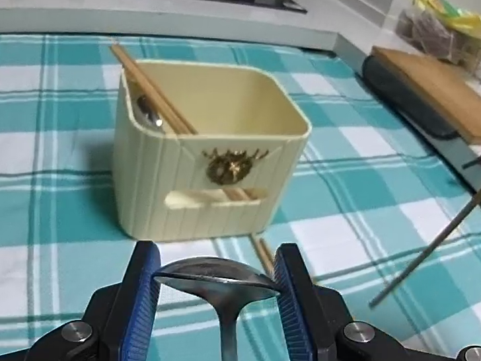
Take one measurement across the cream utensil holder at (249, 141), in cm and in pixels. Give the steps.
Real size ≈ 17.8 cm
Edges: (206, 237), (216, 64)
Size in pixels = √((216 − 206)² + (237 − 64)²) = 173 px
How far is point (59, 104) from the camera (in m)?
0.52
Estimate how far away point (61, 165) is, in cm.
42.8
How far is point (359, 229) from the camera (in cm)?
45.4
